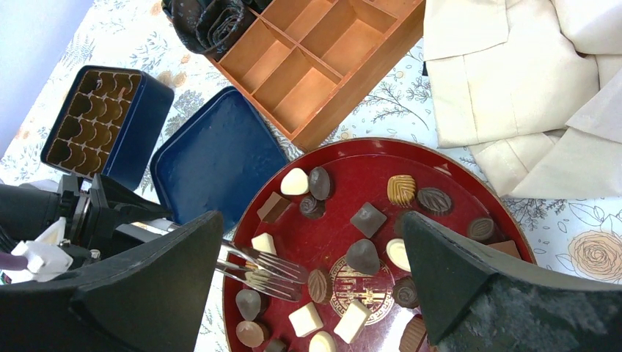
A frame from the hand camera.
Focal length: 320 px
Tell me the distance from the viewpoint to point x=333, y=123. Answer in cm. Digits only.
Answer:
37.0
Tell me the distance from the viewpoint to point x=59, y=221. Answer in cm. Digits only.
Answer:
20.3
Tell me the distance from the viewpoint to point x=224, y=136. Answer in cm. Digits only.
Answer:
44.5
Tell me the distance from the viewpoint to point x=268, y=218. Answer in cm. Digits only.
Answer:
36.3
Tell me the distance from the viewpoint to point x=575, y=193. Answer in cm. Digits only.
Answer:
24.6
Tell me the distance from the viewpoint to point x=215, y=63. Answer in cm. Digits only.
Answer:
42.3
